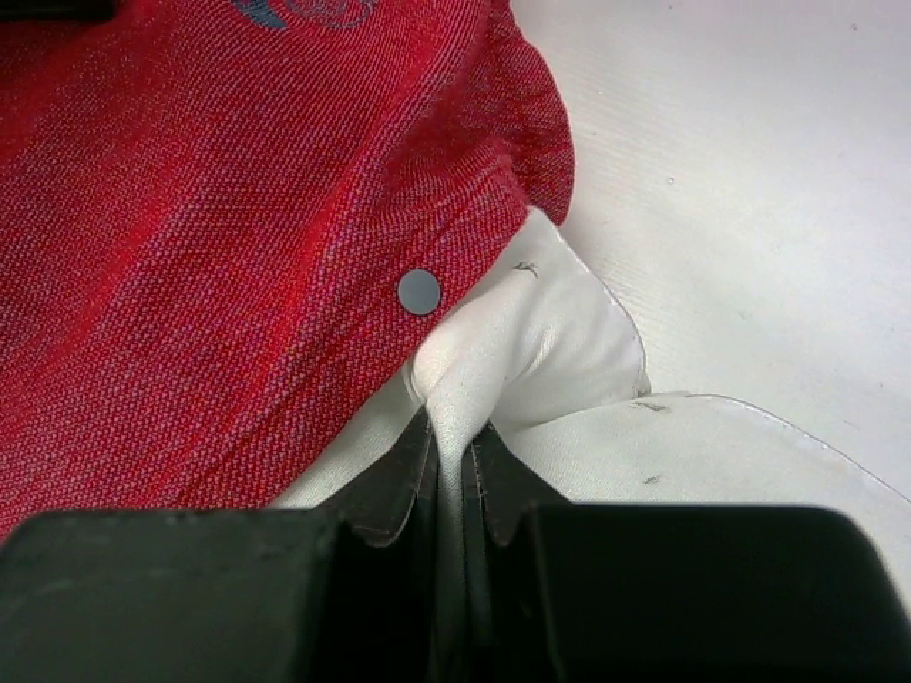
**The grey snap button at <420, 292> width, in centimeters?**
Maybe 1.2 centimeters.

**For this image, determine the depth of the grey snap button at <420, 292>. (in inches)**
Approximately 5.5 inches.

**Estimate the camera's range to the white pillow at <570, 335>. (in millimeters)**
It's roughly 154 millimeters from the lens.

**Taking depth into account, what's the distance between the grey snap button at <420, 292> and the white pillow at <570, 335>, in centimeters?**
4.4 centimeters or so.

